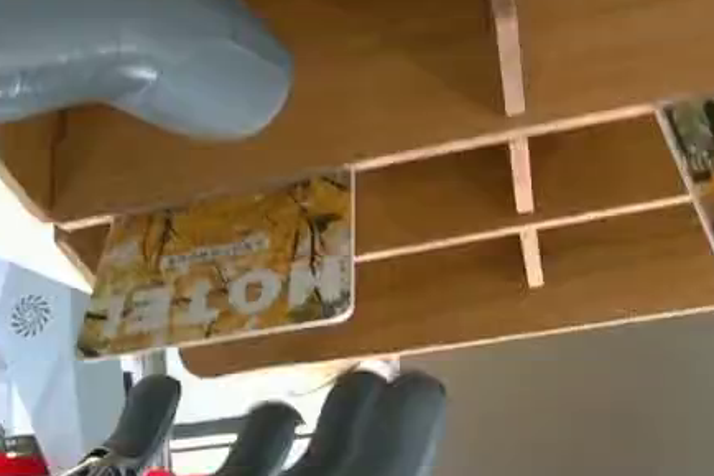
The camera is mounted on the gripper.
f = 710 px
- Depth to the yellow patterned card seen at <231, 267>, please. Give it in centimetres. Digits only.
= 14.0
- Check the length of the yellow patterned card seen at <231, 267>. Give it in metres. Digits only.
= 0.054
